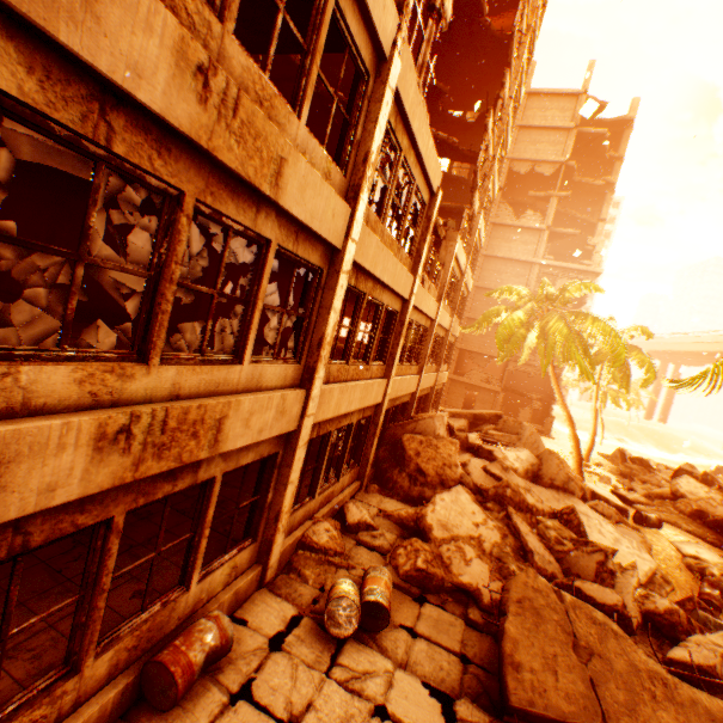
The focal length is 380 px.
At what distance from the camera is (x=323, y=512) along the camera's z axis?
8.84 metres

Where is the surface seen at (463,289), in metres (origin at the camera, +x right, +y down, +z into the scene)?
(5.93, -4.21, 22.40)

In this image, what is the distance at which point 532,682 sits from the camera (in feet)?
17.2

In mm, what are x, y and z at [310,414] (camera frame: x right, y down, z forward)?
(-873, 884, 6472)

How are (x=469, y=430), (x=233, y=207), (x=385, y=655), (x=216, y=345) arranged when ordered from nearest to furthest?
1. (x=233, y=207)
2. (x=385, y=655)
3. (x=216, y=345)
4. (x=469, y=430)

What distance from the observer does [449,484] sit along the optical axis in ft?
37.1

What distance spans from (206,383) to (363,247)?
3.99 meters

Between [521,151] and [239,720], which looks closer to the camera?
[239,720]

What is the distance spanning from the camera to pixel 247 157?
12.1 feet

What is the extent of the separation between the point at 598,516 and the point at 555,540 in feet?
14.9

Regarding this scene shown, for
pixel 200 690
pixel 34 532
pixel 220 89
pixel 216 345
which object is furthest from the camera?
pixel 216 345

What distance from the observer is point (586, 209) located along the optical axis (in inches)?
1699

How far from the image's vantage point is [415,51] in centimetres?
2184

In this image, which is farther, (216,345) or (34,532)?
(216,345)

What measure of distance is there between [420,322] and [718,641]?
33.2 feet

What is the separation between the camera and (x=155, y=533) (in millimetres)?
6546

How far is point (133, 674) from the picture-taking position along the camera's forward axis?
4186 mm

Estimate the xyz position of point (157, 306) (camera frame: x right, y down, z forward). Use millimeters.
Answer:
(-1828, -493, 3371)

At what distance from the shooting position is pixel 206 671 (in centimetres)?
482

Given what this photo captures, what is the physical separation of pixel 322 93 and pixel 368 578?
14348 mm

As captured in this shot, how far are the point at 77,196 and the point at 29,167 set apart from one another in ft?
6.29

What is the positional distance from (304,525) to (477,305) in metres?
33.2

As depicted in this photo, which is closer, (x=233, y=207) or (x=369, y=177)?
(x=233, y=207)
